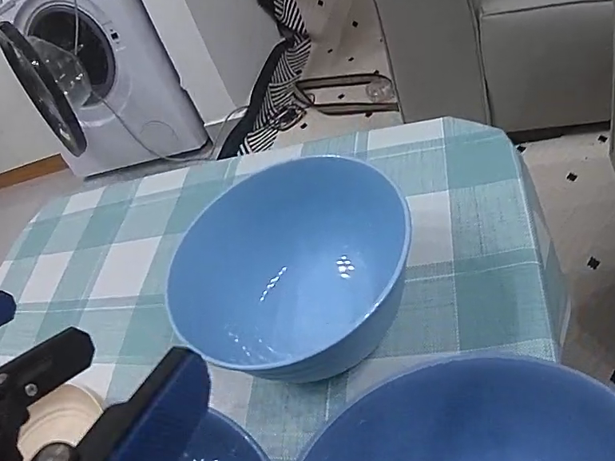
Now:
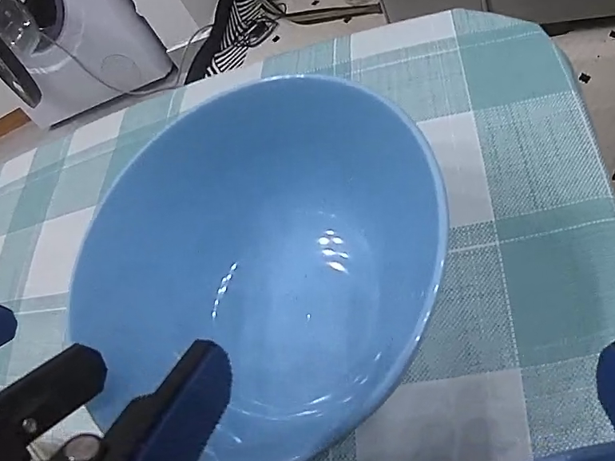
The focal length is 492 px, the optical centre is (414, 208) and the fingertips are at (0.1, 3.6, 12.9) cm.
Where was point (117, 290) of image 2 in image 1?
[189, 293]
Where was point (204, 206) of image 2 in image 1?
[260, 234]
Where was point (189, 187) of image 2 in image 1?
[252, 219]
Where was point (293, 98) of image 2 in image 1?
[325, 172]
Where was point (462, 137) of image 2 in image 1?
[437, 207]
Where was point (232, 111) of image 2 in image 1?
[282, 177]
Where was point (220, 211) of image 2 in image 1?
[270, 239]
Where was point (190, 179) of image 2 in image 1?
[248, 220]
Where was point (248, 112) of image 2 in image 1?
[296, 174]
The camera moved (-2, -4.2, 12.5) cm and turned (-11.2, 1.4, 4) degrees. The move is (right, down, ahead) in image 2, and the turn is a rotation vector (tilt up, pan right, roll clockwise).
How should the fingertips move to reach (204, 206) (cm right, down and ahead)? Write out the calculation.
In image 1: (260, 234)
Lens distortion: large, but it has little effect on this depth
Without the rotation = (260, 234) rotated by (11.2, -1.4, -4) degrees = (244, 149)
Disparity in y = 149 - 206 = -57 px
Pixels from centre = 149 - 208 = -59 px
Depth = (focal length * move down - pixels from centre * move ahead) / disparity = (492 * (-4.2) - (-59) * 12.5) / (-57) = (-2066.4 - (-737.5)) / (-57) = -1328.9 / (-57) = 23.3 cm
Right of the camera: about -10.6 cm
Down from the camera: about -0.1 cm
From the fingertips = (right, down, depth) - fingertips = (-10.6, -0.1, 23.3) - (0.1, 3.6, 12.9) = (-10.7, -3.7, 10.4) cm
Would closing now pinch that exact spot? no
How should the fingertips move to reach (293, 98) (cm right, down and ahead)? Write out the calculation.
In image 1: (325, 172)
Lens distortion: too large to triangulate
Estimated depth: about 21.0 cm
Right of the camera: about -5.4 cm
Down from the camera: about -4.9 cm
From the fingertips = (right, down, depth) - fingertips = (-5.4, -4.9, 21.0) - (0.1, 3.6, 12.9) = (-5.5, -8.5, 8.1) cm
Would closing now pinch that exact spot? no
